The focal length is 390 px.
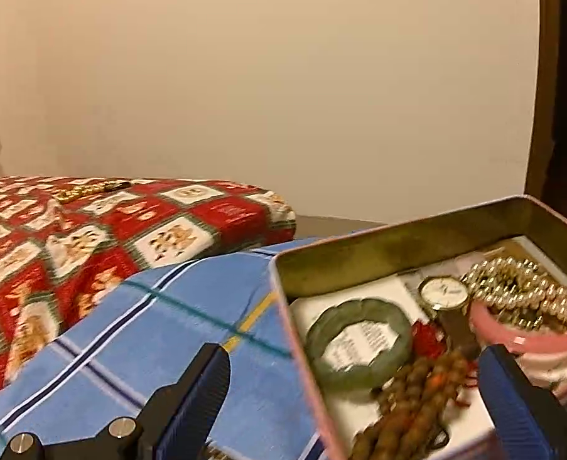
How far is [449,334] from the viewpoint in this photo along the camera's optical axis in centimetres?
18.8

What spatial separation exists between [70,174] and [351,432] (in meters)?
2.353

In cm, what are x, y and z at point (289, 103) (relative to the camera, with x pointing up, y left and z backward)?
(44.2, -1.2, -131.2)

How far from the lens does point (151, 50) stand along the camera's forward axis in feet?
4.728

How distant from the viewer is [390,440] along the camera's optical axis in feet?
0.439

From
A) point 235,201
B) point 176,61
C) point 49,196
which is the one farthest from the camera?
point 176,61

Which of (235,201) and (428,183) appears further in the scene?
(428,183)

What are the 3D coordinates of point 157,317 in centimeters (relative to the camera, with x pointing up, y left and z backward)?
(-5.9, 8.9, -25.4)

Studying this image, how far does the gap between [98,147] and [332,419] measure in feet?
6.627

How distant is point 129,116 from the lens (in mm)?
1656

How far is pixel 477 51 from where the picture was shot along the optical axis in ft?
3.159

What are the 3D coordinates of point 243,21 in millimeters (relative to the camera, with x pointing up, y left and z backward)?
(736, 169, -1227)

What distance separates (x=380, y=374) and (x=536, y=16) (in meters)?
1.171

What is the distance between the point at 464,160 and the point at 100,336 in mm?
1190

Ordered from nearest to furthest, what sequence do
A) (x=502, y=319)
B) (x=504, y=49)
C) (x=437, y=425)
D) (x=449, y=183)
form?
(x=437, y=425), (x=502, y=319), (x=504, y=49), (x=449, y=183)

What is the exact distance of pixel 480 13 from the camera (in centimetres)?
90.2

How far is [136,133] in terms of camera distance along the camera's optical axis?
5.519 ft

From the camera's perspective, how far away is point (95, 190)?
0.597 meters

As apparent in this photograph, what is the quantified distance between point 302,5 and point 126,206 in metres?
0.988

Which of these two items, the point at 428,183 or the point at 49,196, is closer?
the point at 49,196

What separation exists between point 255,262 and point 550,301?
0.210 meters

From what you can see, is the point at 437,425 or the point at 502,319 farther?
the point at 502,319

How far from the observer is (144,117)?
162.1cm
